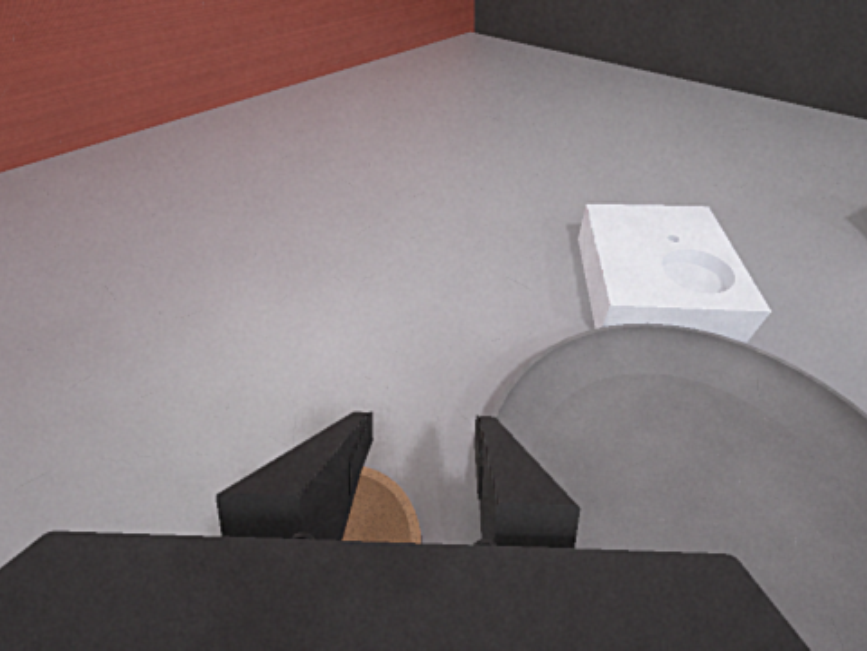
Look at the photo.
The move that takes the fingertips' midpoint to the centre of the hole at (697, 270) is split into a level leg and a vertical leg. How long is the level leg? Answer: around 0.242 m
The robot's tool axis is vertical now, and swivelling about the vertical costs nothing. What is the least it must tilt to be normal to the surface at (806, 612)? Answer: around 0 degrees
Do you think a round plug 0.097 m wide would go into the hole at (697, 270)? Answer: nope
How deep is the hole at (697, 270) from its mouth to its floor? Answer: around 0.013 m
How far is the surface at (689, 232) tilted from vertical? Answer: around 89 degrees
